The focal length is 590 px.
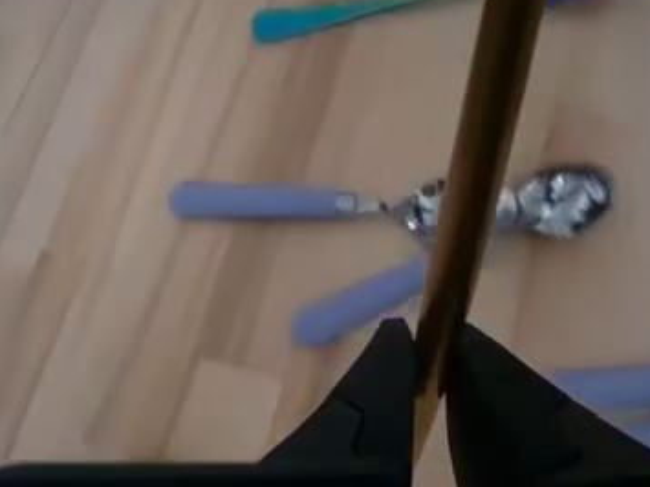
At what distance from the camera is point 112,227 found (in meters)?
0.307

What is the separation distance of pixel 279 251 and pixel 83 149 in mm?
121

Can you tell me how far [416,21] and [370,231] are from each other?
0.120 m

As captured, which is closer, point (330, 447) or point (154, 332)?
point (330, 447)

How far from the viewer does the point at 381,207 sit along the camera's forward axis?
0.287 m

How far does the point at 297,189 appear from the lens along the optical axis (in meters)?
0.292

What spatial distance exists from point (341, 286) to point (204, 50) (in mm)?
152

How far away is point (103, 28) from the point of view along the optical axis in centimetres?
34.3

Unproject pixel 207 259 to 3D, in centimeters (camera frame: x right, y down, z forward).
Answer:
(-5.6, 0.8, 29.5)

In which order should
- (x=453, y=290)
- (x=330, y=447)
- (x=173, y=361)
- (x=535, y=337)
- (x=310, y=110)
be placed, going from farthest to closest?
1. (x=310, y=110)
2. (x=173, y=361)
3. (x=535, y=337)
4. (x=453, y=290)
5. (x=330, y=447)

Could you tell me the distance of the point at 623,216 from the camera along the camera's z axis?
0.268 meters

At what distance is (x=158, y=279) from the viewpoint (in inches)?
11.63

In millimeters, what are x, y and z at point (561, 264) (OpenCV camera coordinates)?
(110, 10, 267)

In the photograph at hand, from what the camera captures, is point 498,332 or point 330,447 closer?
point 330,447

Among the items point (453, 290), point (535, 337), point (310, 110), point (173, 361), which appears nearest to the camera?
point (453, 290)

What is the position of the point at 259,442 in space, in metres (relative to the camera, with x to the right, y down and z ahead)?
(-0.029, 0.088, 0.266)

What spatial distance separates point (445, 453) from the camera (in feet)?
0.826

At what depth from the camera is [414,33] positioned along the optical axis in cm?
31.3

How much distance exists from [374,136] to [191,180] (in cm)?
9.5

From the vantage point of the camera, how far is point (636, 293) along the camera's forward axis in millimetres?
258

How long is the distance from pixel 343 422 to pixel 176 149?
0.879ft

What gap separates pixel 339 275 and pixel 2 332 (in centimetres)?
16.5
